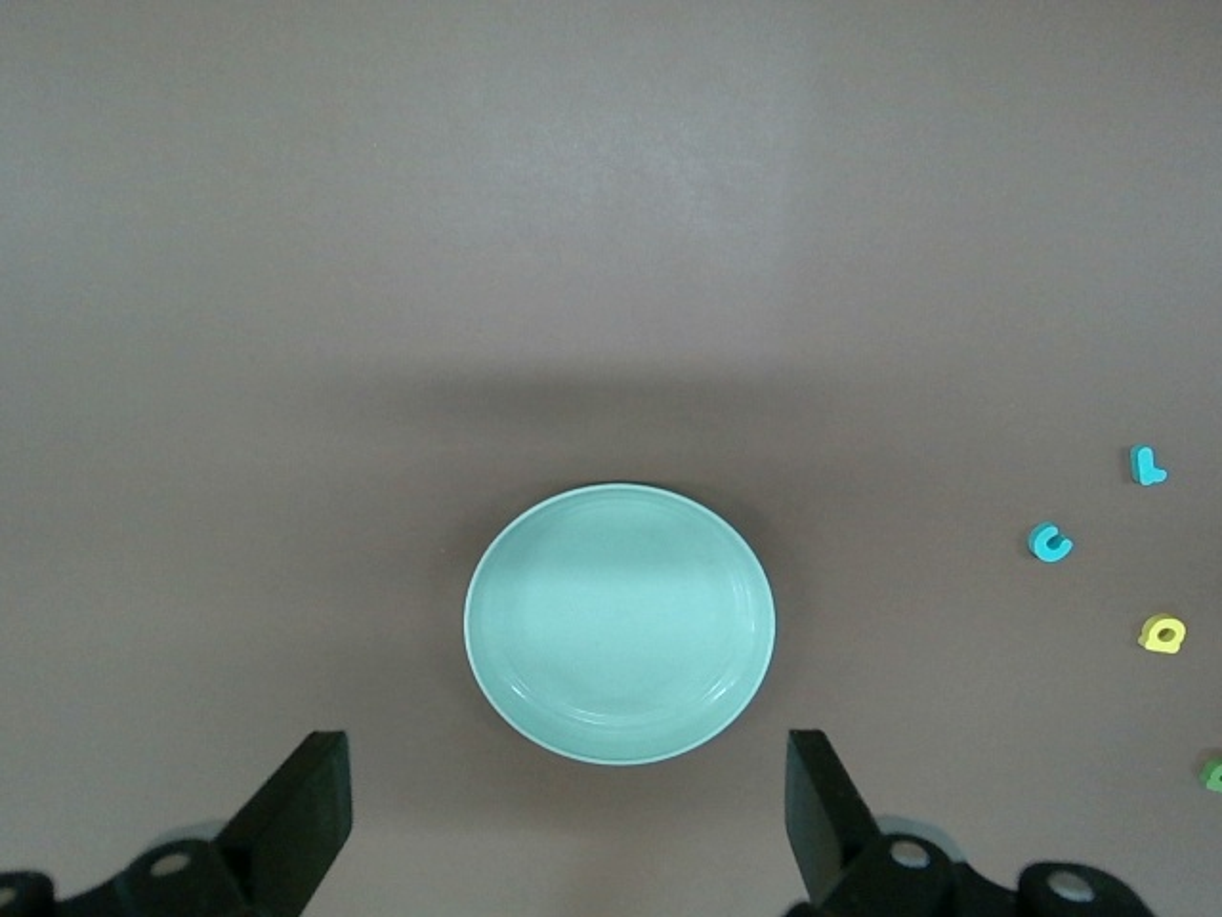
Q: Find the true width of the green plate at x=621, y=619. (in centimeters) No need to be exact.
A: ~20 cm
